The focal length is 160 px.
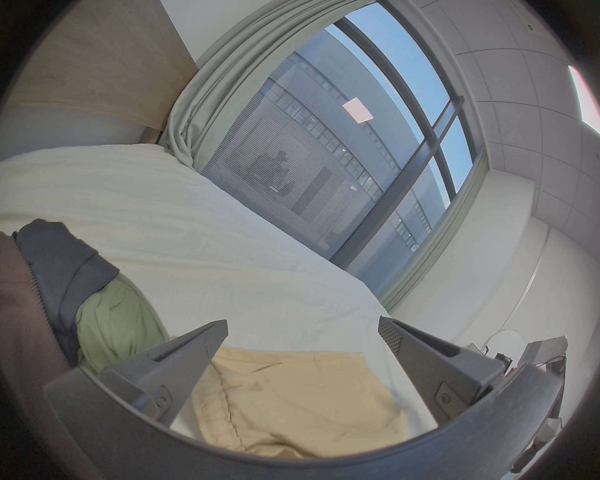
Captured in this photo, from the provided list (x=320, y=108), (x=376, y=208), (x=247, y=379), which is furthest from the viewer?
(x=376, y=208)

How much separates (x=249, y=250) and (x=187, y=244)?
0.694 ft

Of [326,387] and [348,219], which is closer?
[326,387]

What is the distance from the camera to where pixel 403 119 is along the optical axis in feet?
3.540

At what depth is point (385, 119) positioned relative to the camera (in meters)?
1.050

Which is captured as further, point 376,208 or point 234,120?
point 376,208

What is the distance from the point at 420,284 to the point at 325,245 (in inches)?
53.94

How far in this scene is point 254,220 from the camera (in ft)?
2.648

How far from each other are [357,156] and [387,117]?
1.547ft

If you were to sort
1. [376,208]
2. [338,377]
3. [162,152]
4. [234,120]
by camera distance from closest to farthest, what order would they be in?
[338,377], [162,152], [234,120], [376,208]

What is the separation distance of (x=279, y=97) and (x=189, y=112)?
56.6 centimetres

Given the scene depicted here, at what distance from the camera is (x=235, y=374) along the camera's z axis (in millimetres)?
168

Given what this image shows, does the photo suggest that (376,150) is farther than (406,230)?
No

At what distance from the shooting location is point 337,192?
1242 mm

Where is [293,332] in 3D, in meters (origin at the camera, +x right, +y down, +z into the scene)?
(-0.012, 0.198, 0.318)

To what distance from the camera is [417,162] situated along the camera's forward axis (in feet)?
3.958

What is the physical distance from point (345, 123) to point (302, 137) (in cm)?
35.0

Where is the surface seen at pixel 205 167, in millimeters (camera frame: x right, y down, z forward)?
(-597, -466, 895)

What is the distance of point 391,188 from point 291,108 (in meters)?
1.066

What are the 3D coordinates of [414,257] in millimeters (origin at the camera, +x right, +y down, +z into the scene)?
(1243, 185, 1519)

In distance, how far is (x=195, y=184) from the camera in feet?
2.048

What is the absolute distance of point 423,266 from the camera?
5.098ft

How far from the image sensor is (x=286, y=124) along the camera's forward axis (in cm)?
92.2
